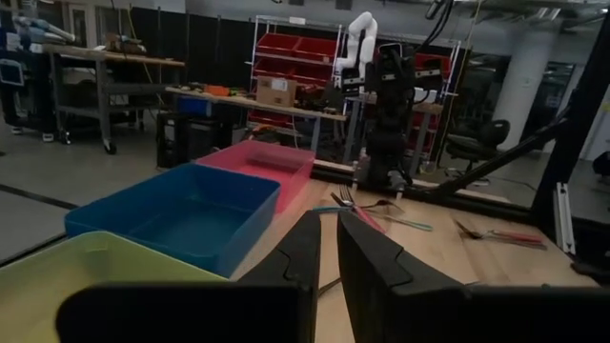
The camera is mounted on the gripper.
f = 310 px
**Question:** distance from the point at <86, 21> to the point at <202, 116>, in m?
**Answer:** approximately 2.300 m

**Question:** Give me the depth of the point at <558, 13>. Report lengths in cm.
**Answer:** approximately 405.5 cm

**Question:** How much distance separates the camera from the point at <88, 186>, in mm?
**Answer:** approximately 2444 mm

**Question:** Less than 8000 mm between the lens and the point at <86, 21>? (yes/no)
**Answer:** yes

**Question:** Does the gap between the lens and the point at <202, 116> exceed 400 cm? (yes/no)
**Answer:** no

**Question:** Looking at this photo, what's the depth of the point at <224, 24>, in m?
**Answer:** approximately 3.897 m

